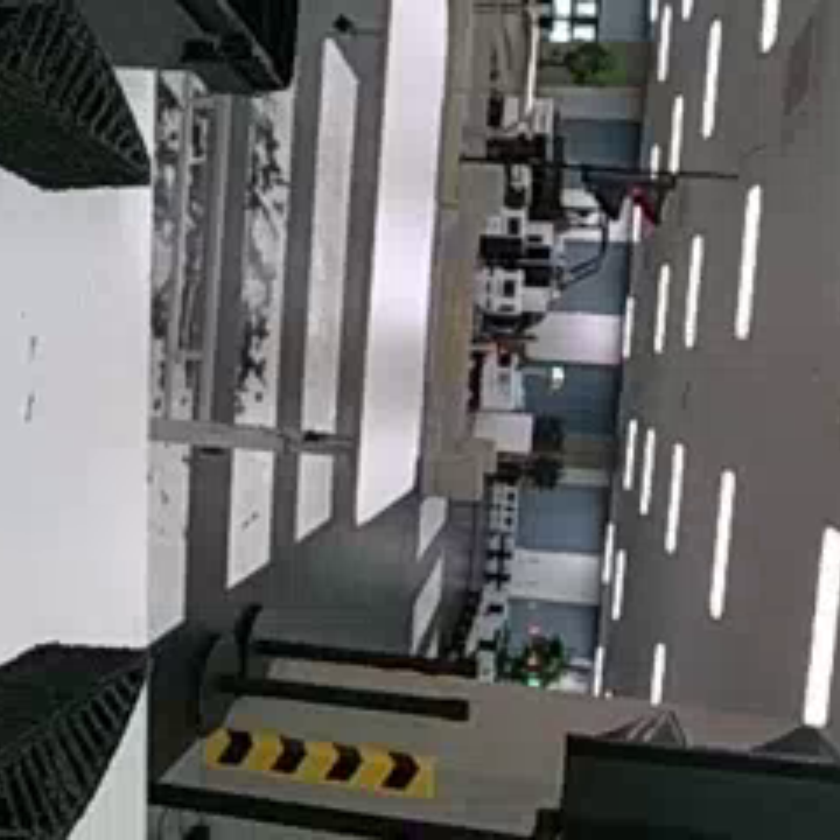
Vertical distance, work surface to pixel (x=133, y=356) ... 0 mm.
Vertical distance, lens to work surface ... 319 mm.
